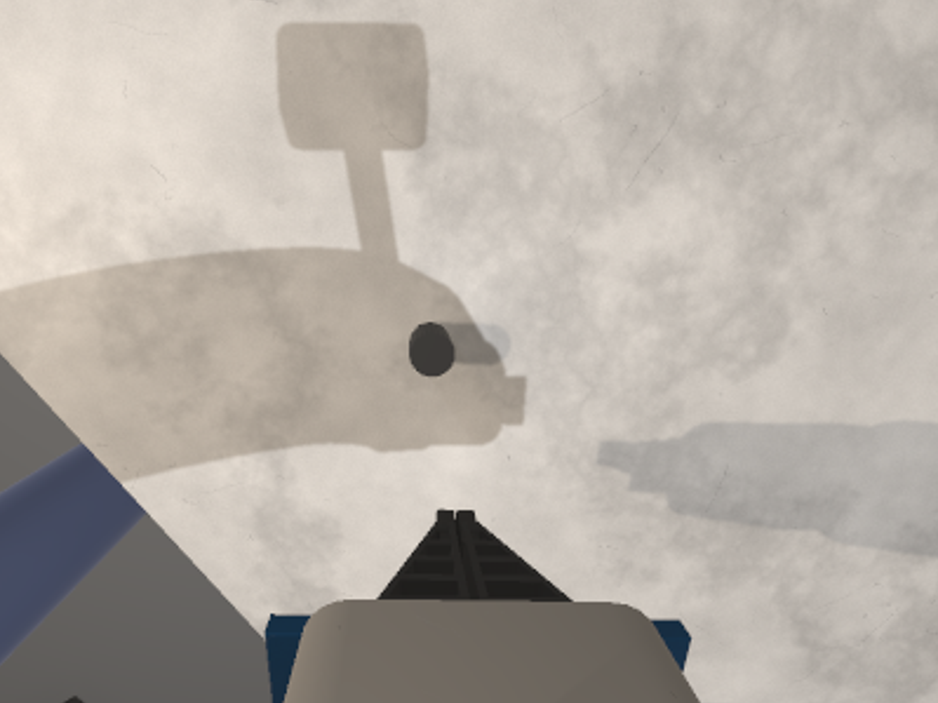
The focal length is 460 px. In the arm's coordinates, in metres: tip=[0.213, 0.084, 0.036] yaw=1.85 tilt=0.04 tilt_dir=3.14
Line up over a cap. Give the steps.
Cap: pixel (431, 349)
Where the gripper would land: (440, 437)
Error right in the picture ≈ -0.007 m
Error up in the picture ≈ 0.051 m
Picture right, in the arm's axes = (cos(yaw), sin(yaw)) = (cos(1.85), sin(1.85)) = (-0.276, 0.961)
Picture up, in the arm's axes = (-sin(yaw), cos(yaw)) = (-0.961, -0.276)
Move = error right × picture right + error up × picture up = -0.007 × (-0.276, 0.961) + 0.051 × (-0.961, -0.276) = (-0.047, -0.021) m
New position = tip + move = (0.213, 0.084) + (-0.047, -0.021) = (0.166, 0.063) m
Length of the move = √((-0.047)² + (-0.021)²) = 0.051 m
Lined up before the move (within 0.02 m)? 0.051 ≥ 0.02, so no
